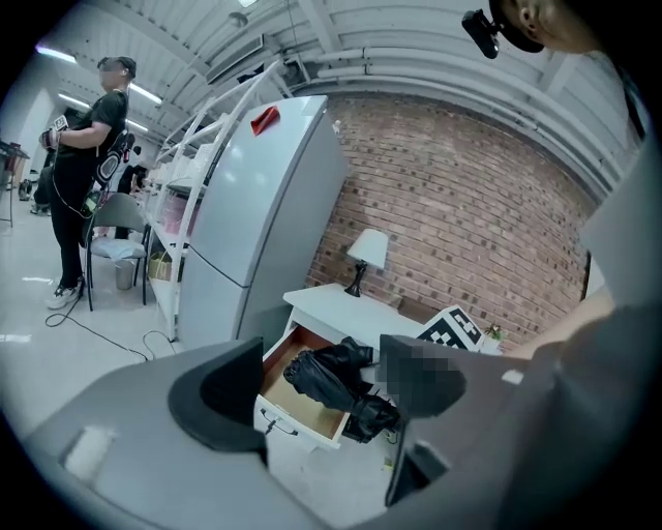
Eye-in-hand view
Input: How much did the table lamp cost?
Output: Can't tell from the photo.
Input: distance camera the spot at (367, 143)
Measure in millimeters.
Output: 1020 mm.
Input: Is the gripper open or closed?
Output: The gripper is open.
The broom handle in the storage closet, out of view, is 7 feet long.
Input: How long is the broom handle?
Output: 7 feet
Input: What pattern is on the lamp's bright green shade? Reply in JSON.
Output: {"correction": "The lampshade is not bright green; it is white and looks plain."}
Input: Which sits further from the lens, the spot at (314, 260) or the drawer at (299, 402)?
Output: The spot at (314, 260).
